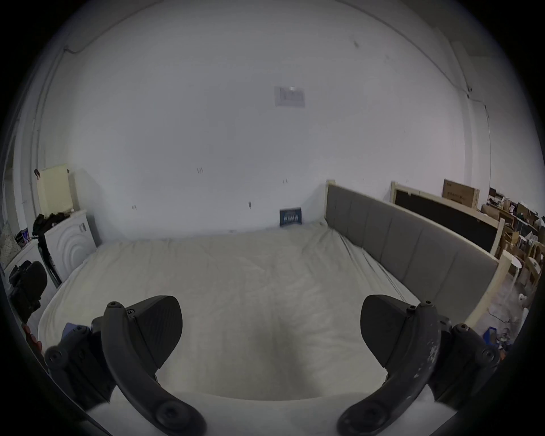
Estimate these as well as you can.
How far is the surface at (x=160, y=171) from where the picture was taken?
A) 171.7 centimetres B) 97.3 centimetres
B)

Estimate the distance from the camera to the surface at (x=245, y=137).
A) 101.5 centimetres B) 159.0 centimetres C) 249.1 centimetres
A)

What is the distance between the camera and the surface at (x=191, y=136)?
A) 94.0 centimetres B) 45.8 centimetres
A)

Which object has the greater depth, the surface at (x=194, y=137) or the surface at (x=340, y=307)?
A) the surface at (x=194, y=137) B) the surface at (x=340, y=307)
A)

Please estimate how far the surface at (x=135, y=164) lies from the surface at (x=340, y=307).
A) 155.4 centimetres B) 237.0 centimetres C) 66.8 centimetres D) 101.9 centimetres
A)

